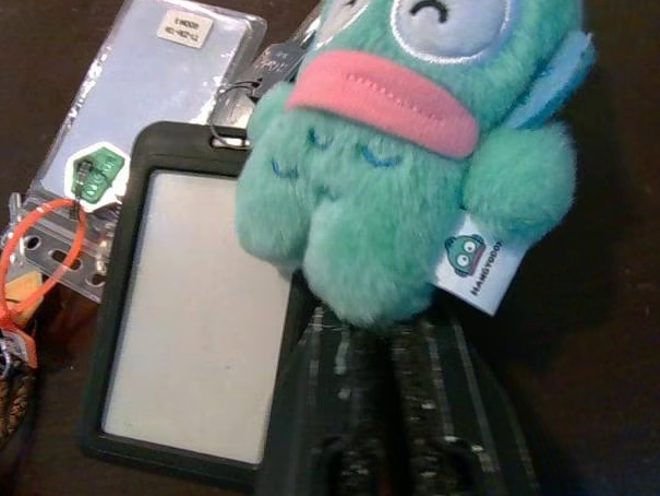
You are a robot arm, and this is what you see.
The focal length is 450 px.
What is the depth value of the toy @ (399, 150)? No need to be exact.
3 inches

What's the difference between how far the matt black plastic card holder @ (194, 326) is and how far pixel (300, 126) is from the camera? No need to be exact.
1 inch

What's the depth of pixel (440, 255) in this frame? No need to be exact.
3 inches

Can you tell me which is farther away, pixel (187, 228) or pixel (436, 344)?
pixel (187, 228)

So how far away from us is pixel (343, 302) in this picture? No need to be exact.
3 inches

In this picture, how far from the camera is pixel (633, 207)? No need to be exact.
5 inches

